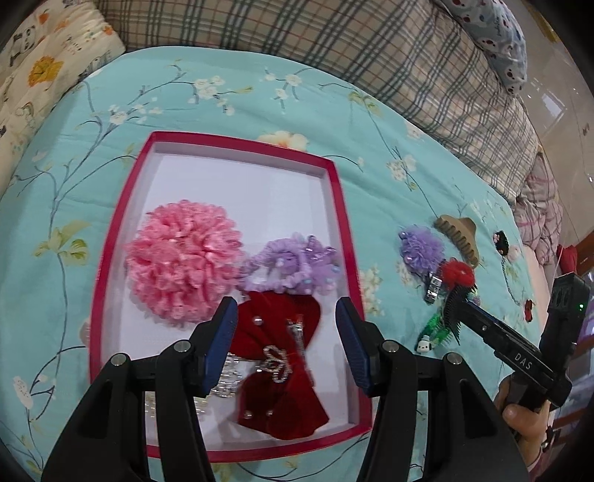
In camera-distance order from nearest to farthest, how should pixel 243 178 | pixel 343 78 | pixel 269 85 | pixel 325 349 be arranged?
pixel 325 349 < pixel 243 178 < pixel 269 85 < pixel 343 78

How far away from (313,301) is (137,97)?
32.6 centimetres

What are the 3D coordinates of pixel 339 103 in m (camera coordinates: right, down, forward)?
(0.086, -0.226, 0.313)

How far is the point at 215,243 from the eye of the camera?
156mm

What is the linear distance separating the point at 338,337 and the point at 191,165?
0.225 metres

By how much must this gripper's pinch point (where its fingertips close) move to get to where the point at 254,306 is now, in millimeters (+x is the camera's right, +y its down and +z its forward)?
(-24, 13, 40)

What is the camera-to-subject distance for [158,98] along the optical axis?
22.2 centimetres

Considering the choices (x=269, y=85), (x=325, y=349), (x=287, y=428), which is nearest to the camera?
(x=287, y=428)

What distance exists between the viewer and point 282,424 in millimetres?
130

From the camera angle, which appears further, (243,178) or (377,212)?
(377,212)

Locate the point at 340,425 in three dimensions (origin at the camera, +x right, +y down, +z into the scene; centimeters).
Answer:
(4.9, 16.2, 15.4)

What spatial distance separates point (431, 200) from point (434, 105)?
24.0 centimetres

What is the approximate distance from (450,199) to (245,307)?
42.3 cm

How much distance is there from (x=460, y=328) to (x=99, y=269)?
1.363 ft

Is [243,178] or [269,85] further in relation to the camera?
[269,85]

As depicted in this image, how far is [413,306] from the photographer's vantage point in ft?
0.821

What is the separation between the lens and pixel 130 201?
0.169 meters

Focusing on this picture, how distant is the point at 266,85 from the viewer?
0.921ft

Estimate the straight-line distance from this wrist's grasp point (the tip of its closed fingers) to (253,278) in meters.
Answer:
0.057

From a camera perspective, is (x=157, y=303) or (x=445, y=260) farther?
(x=445, y=260)

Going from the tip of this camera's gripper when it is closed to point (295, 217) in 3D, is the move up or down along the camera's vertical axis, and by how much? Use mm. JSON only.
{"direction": "up", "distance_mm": 62}

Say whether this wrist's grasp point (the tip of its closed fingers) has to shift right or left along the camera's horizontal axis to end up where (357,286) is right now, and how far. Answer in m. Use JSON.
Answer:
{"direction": "right", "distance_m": 0.063}

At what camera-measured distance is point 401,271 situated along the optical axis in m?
0.263

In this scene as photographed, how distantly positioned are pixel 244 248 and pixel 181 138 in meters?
0.137

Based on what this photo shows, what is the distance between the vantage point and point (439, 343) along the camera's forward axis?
0.228m

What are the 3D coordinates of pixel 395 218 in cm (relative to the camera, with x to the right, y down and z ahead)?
(15.7, -3.5, 30.1)

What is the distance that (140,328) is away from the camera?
5.55 inches
